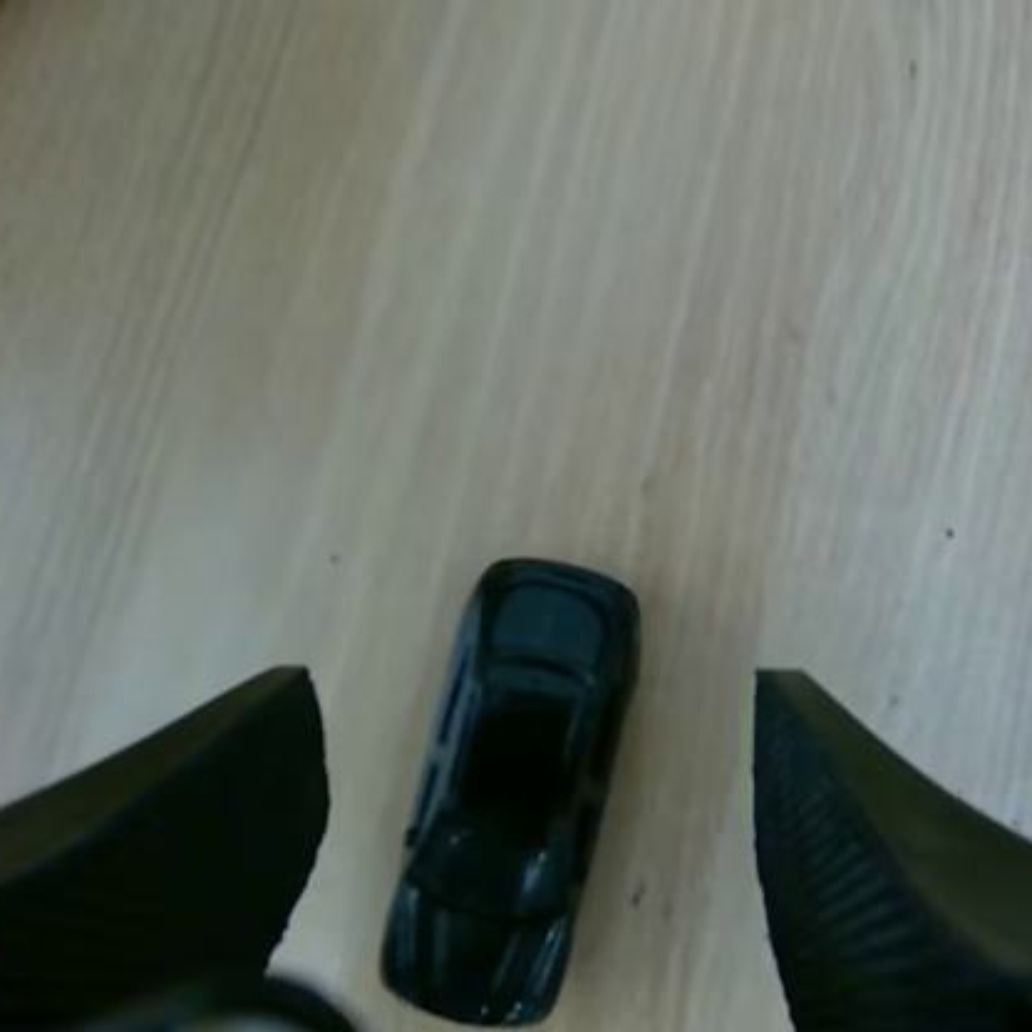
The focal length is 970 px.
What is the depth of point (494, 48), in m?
0.177
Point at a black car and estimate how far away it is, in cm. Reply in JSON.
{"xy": [537, 690], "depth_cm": 13.9}
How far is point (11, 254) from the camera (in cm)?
16.6
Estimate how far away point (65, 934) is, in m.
0.073
